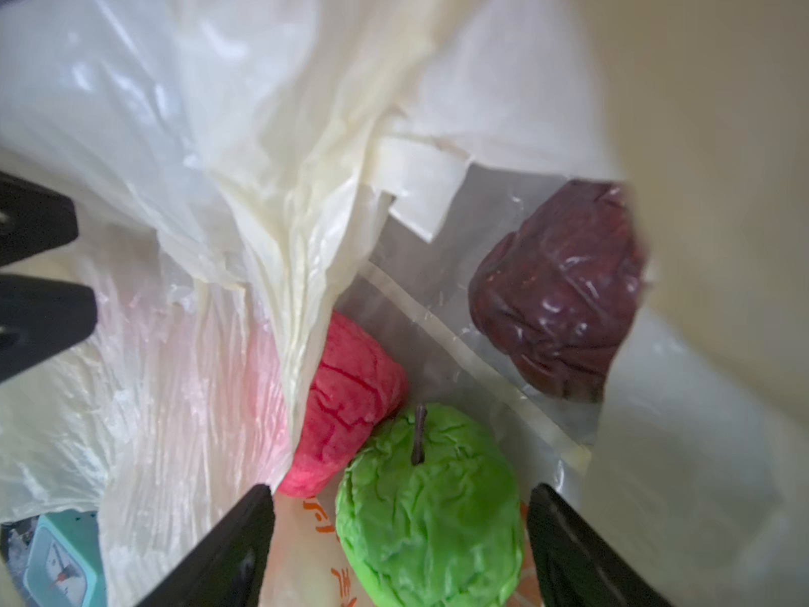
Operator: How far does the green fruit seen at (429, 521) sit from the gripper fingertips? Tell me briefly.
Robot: 0.007 m, roughly.
